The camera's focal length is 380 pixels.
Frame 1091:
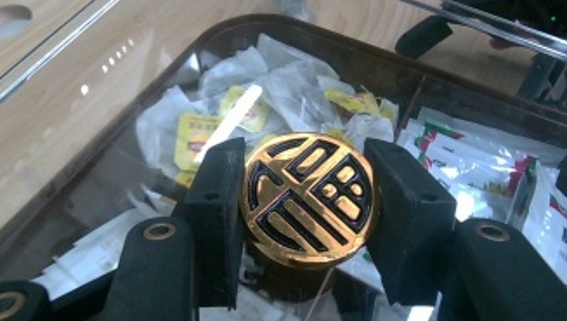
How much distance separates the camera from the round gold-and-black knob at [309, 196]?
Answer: 9.3 centimeters
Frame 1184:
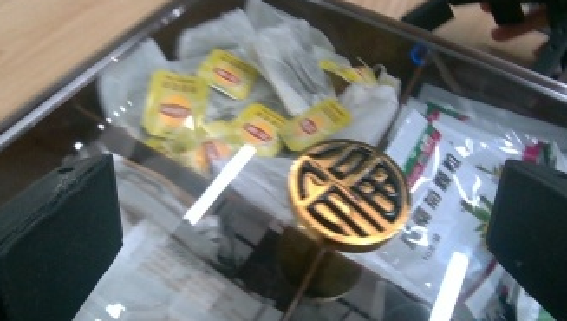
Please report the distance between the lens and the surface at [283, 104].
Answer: 19.0 centimeters
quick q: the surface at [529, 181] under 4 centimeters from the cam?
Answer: No
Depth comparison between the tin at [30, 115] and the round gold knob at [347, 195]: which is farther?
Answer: The tin
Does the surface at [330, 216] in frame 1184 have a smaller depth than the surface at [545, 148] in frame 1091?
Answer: Yes
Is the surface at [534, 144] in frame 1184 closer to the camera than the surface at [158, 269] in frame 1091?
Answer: No
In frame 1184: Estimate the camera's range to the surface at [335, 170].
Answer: 10.4 centimeters
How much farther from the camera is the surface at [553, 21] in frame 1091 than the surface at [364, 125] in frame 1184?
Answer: 6.1 centimeters
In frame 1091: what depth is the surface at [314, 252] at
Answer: 8.7 centimeters
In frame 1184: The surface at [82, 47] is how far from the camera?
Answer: 25.7 centimeters
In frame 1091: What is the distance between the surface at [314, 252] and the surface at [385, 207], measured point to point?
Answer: 2.0 centimeters
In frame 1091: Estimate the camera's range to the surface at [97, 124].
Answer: 26.5 centimeters
